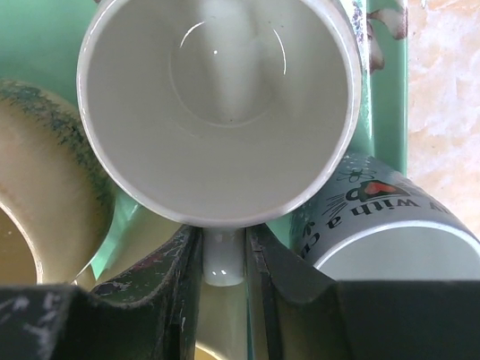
From the jaws, how far left or right is the tray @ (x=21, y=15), in millimeters? Reply in plain English.
100 mm left to line up with the tray.
What's the approach-axis offset to the tray from the fingertips, in millimeters? Reply in plain English.
Approx. 89 mm.
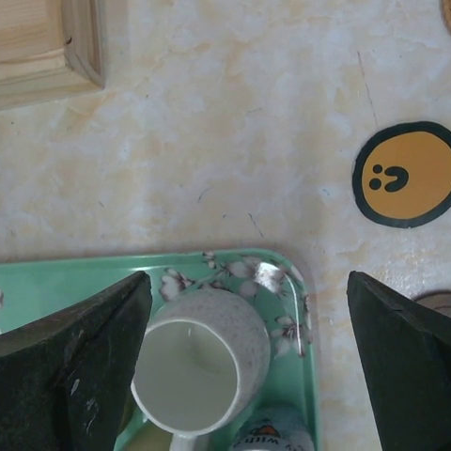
From the jaws, how far left or right is the tray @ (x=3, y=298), in millimeters? Reply in plain English.
255 mm left to line up with the tray.
What's the approach-axis offset to the tray from the fingertips, in millimeters? Reply in plain English.
Approx. 104 mm.
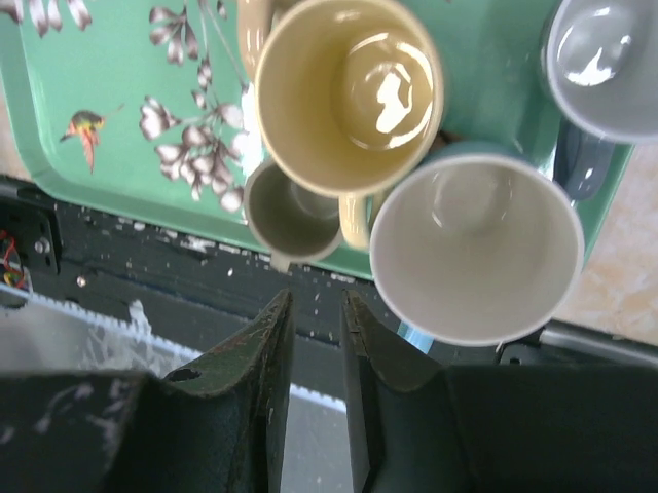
From the jaws, how far left or right is the tray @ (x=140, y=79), in millimeters? Reply in plain English.
136 mm left to line up with the tray.
What's the approach-axis offset to the tray from the fingertips, in millimeters? Reply in plain English.
Approx. 209 mm.
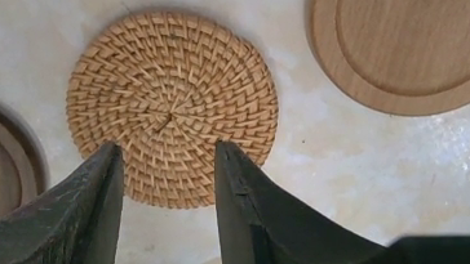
From the jaws, how far left or right is the rattan coaster @ (x=165, y=85), in millimeters? Reply in plain English.
3 mm left to line up with the rattan coaster @ (x=165, y=85).
What's the approach-axis offset to the rattan coaster @ (x=165, y=85) from the fingertips, in millimeters? Reply in plain English.
Approx. 71 mm.
